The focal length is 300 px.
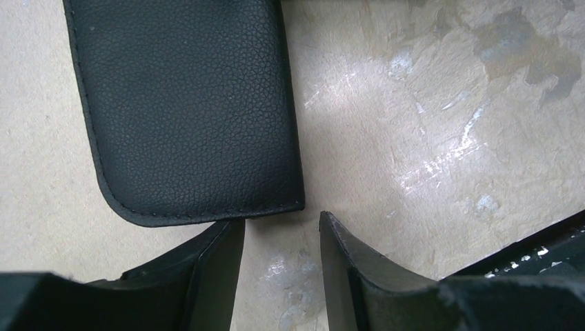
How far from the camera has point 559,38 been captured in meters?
0.13

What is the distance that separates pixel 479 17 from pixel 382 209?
0.10 m

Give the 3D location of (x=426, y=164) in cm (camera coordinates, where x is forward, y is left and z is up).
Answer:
(14.2, -6.2, 0.2)

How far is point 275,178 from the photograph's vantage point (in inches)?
4.95

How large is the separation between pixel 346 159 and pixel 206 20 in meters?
0.09

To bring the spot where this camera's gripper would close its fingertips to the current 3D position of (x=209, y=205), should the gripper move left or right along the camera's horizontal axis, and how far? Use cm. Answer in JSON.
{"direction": "left", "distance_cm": 3.0}

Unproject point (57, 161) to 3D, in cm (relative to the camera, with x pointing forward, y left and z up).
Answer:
(16.6, 13.6, 0.4)

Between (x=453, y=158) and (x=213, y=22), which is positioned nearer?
(x=213, y=22)

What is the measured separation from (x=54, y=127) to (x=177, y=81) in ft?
0.31

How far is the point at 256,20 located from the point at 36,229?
0.18 metres

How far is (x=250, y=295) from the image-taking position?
0.538 feet

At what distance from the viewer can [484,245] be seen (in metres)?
0.14

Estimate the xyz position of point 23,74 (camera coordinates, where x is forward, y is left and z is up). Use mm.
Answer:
(161, 150, 51)

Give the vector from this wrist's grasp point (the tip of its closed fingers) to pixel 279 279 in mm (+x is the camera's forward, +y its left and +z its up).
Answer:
(12, 1, -36)

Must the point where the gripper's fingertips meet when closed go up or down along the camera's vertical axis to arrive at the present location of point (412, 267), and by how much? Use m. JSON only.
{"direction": "down", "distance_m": 0.027}

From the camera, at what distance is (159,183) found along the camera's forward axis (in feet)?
0.41

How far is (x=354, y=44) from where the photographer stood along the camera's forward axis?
0.14 meters

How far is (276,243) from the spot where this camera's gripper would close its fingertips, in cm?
1.8

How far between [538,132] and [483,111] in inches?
1.04

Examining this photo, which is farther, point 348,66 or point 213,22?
point 348,66

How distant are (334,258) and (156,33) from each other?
0.11m

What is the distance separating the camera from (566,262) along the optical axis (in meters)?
0.14

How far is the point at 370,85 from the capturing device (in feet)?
0.46

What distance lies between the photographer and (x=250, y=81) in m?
0.12
